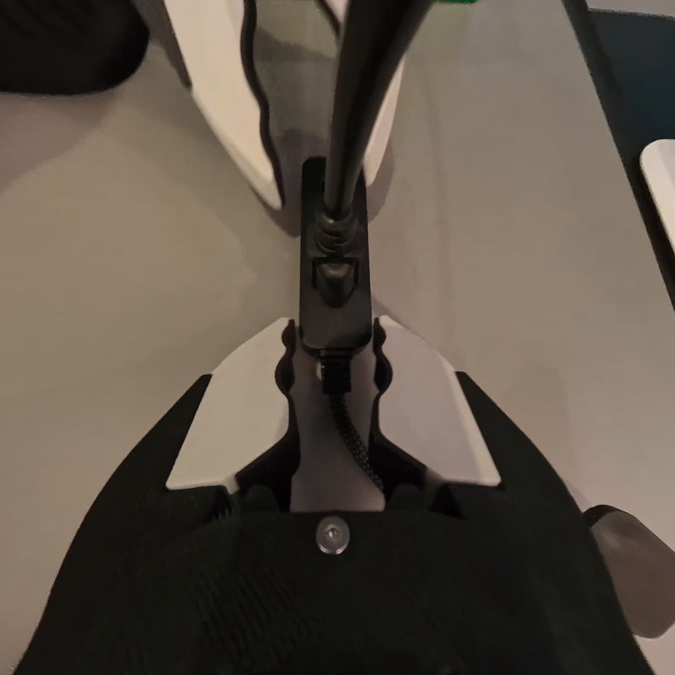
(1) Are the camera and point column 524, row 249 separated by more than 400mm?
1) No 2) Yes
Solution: 1
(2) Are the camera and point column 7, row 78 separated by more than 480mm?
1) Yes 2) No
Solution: 2
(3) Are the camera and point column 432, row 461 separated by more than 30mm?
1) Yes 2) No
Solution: 1
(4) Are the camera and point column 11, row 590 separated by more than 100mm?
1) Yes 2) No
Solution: 1
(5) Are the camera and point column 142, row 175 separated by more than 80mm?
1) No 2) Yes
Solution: 2
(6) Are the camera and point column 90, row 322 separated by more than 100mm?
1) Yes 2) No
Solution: 1
